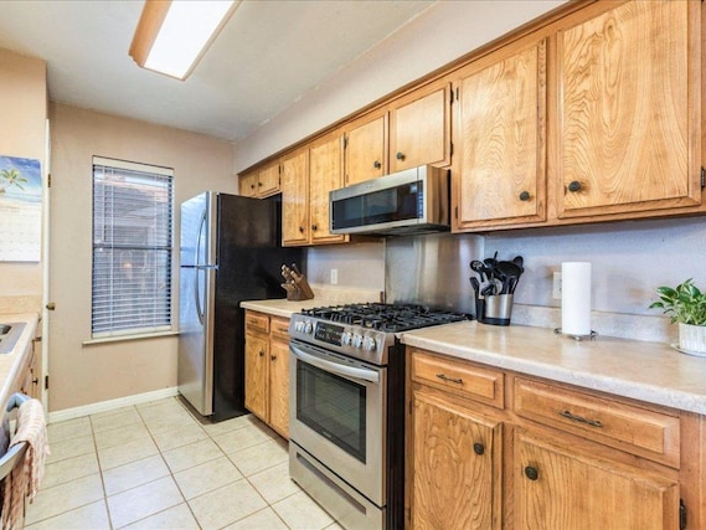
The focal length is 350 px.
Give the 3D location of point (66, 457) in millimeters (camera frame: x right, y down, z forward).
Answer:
(-1855, 1249, 2359)

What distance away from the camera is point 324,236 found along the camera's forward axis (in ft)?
8.58

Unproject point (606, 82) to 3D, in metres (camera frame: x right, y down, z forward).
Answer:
(0.92, -0.66, 1.25)

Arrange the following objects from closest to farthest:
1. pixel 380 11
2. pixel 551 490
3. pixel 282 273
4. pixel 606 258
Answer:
pixel 551 490 → pixel 606 258 → pixel 380 11 → pixel 282 273

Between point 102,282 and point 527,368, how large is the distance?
3.43 meters

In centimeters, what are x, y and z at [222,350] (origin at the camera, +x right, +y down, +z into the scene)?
(-104, 69, 287)

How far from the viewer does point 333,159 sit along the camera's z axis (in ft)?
8.28

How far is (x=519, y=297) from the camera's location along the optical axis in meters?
1.75

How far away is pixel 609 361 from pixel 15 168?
3269 millimetres

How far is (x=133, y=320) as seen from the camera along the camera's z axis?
3298mm

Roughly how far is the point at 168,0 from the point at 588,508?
2486 mm

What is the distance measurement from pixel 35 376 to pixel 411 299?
236cm

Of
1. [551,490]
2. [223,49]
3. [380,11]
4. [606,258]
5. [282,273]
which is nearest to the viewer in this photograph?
[551,490]

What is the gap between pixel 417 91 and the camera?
193cm

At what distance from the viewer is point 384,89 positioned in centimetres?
208

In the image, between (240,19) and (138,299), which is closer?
(240,19)

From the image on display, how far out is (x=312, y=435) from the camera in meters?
1.92

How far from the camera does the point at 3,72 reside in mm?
2265

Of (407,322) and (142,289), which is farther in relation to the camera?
(142,289)

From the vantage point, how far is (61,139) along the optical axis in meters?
2.97

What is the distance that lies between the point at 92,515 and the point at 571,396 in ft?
7.41

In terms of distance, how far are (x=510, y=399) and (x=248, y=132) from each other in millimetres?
3351

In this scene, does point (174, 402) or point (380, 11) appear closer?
point (380, 11)
